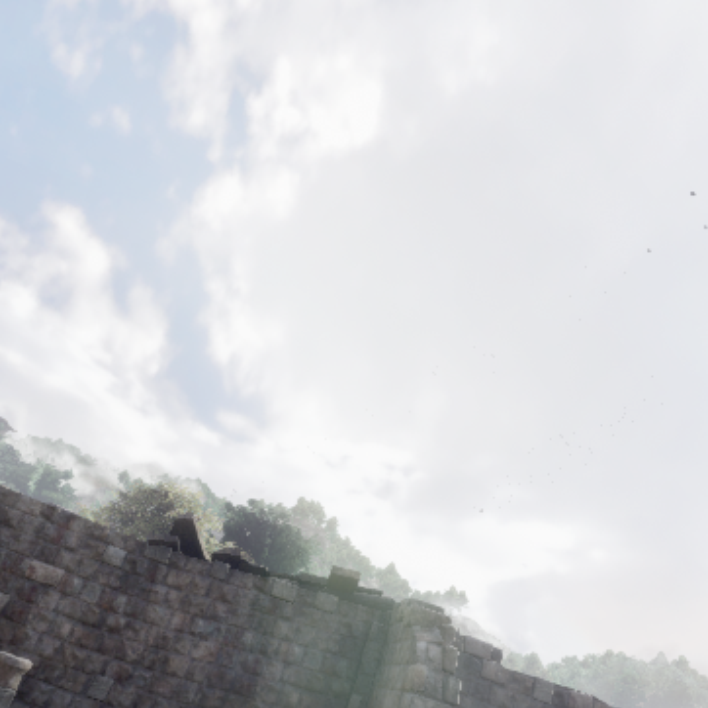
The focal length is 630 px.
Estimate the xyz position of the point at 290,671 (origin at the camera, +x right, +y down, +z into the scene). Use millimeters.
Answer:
(-1382, 6912, 12962)

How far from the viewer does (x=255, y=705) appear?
494 inches

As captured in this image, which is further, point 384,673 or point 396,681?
point 384,673

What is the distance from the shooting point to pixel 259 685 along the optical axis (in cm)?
1273

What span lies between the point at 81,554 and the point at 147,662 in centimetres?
275

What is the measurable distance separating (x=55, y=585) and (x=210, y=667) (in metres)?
3.72

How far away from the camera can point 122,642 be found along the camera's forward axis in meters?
12.7

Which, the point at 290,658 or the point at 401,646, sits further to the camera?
the point at 290,658

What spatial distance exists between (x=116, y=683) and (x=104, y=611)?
4.84 feet

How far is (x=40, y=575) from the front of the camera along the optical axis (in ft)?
42.4

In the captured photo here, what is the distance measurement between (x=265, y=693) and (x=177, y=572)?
3.22 meters

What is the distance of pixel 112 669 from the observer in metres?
12.4

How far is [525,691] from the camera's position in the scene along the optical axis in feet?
44.5

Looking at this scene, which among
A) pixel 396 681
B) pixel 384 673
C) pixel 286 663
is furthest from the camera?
pixel 286 663

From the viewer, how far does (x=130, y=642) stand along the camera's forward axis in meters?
12.7

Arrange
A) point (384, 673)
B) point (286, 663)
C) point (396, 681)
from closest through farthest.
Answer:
point (396, 681)
point (384, 673)
point (286, 663)

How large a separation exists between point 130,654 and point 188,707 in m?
1.64

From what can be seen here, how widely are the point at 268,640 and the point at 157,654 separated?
2.35 metres

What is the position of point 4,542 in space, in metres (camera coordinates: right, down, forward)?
(-7.59, 4.18, 13.17)

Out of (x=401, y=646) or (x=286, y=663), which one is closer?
(x=401, y=646)

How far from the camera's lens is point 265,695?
1266 centimetres

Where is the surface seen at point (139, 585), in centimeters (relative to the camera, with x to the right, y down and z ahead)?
(-472, 517, 1331)

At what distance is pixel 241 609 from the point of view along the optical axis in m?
13.4
